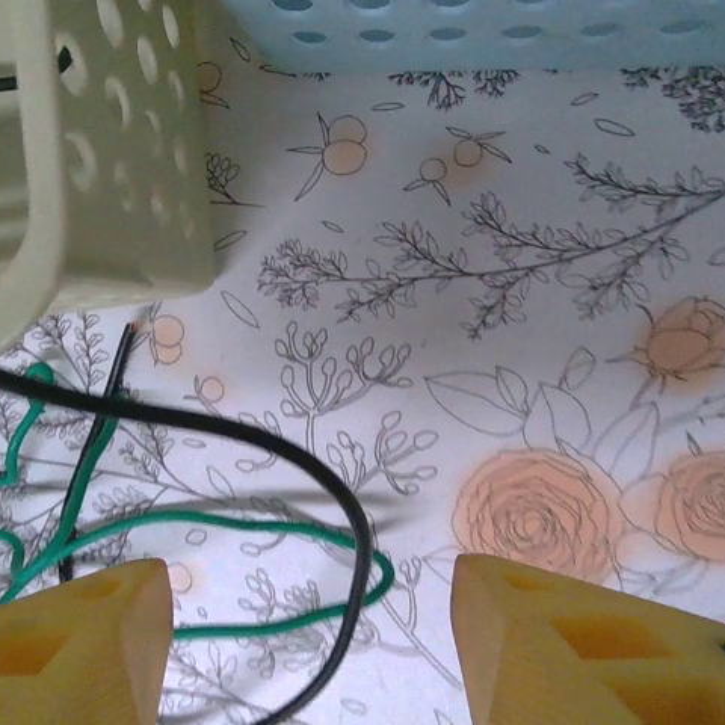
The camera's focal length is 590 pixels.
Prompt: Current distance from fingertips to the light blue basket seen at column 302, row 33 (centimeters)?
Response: 11 centimetres.

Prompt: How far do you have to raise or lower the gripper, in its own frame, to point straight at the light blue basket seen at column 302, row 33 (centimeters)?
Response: 8 centimetres up.

